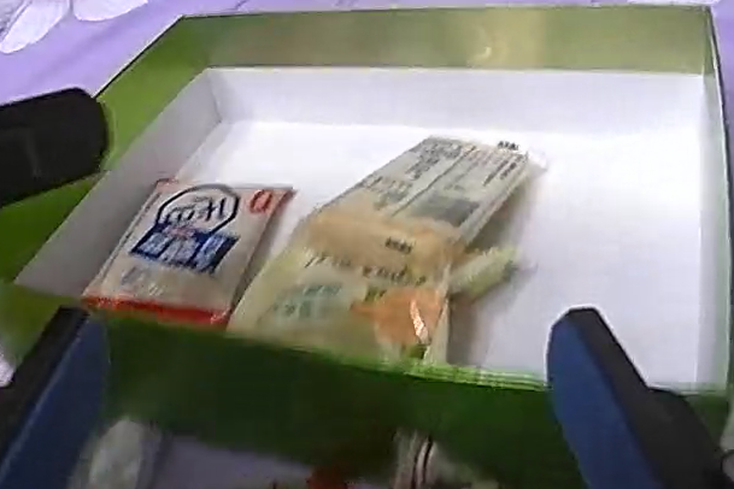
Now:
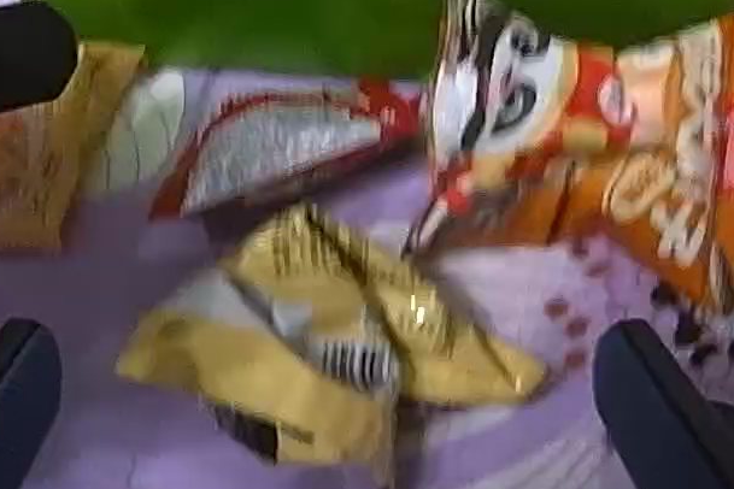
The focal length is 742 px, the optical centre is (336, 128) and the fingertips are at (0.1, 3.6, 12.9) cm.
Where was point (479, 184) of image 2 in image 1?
out of view
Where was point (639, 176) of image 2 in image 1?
out of view
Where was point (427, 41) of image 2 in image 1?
[383, 456]
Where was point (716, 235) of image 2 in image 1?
out of view
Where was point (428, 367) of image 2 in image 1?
out of view
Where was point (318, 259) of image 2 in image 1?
out of view
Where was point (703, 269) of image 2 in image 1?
out of view
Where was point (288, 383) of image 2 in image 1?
out of view
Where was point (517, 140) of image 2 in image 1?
out of view
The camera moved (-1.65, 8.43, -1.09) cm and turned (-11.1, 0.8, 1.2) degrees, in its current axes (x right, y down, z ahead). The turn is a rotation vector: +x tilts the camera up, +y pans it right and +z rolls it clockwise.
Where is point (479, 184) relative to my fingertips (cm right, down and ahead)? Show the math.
Match in image 1: out of view, so can't triangulate
Depth ~ 17.2 cm
Right of the camera = (x - centre x) * depth / focal length = (479 - 336) * 17.2 / 742 = 3.3 cm
Down from the camera = (y - centre y) * depth / focal length = (184 - 128) * 17.2 / 742 = 1.3 cm
From the fingertips = (right, down, depth) - fingertips = (3.3, 1.3, 17.2) - (0.1, 3.6, 12.9) = (3.2, -2.3, 4.3) cm
If I closed now, would that point be between the fingertips? no
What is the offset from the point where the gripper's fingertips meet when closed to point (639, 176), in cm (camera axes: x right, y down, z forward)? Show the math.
Match in image 1: out of view, so can't triangulate
Depth ~ 16.6 cm
Right of the camera ~ 7.2 cm
Down from the camera ~ 1.1 cm
From the fingertips = (right, down, depth) - fingertips = (7.2, 1.1, 16.6) - (0.1, 3.6, 12.9) = (7.1, -2.5, 3.7) cm
If I closed now, would that point be between the fingertips? no
